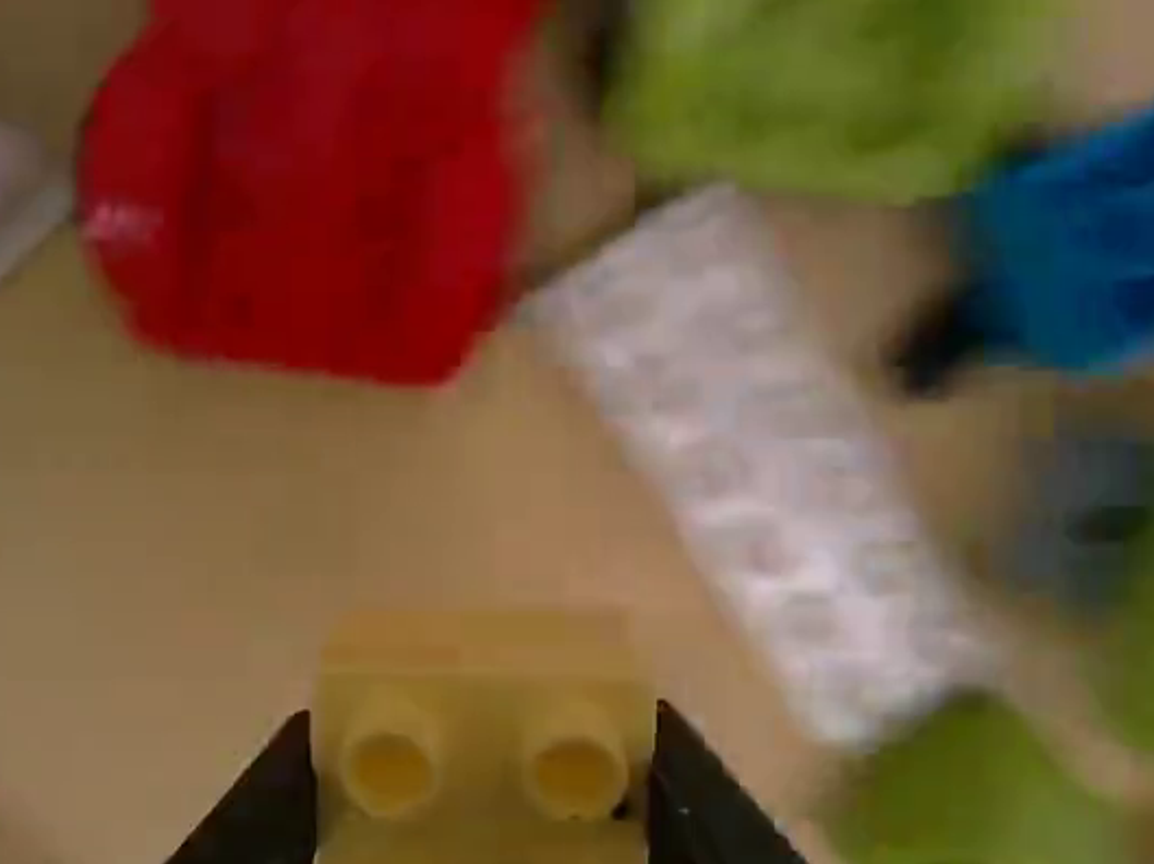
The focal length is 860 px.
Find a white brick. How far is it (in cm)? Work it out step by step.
Position in the image: (766, 459)
Endpoints: (622, 235), (926, 709)
Size in pixels = sqrt((926 - 622)^2 + (709 - 235)^2) = 563 px
Real size ≈ 10.4 cm
Depth = focal length * real size / size in pixels = 860 * 10.4 / 563 = 15.9 cm
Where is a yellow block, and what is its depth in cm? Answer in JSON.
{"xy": [478, 797], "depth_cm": 7.7}
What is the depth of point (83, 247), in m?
0.144
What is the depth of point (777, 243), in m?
0.151
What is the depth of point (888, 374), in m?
0.154
